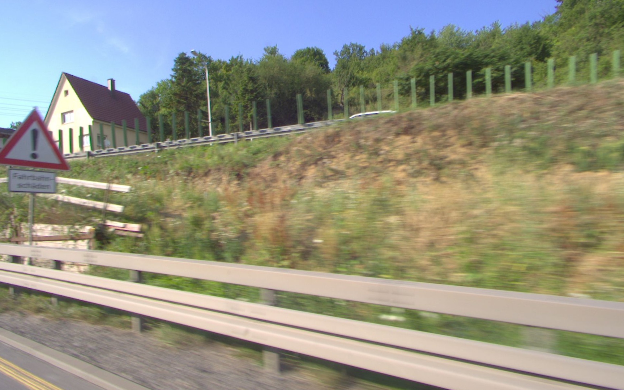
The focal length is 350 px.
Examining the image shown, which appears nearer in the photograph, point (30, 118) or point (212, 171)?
point (30, 118)

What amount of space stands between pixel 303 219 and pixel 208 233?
1.98 meters

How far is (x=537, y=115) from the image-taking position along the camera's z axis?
10.1m

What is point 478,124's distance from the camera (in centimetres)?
974

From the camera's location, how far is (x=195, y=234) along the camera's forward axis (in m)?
7.95

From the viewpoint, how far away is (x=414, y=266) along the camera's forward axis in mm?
5064

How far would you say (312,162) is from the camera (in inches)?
450

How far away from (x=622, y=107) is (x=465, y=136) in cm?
385

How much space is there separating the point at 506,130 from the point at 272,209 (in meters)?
6.36

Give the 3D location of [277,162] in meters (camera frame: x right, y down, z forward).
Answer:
(-1.19, -1.08, 12.23)

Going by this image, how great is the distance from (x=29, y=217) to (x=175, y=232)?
192 inches

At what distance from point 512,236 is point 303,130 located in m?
11.1

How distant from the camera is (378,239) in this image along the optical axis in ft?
18.8

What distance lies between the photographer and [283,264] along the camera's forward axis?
601 cm

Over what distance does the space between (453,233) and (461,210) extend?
14.4 inches

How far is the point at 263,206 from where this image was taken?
698 centimetres

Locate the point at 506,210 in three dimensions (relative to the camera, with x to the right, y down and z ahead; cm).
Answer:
(289, 23, 540)

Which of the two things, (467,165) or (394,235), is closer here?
(394,235)

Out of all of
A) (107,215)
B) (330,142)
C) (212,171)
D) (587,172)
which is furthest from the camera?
(212,171)

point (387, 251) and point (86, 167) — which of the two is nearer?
point (387, 251)

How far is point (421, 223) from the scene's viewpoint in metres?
5.57

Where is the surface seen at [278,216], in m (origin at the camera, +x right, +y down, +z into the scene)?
(-0.65, 0.40, 6.91)

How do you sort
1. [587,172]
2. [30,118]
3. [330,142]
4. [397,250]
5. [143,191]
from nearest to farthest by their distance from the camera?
[397,250] < [30,118] < [587,172] < [143,191] < [330,142]
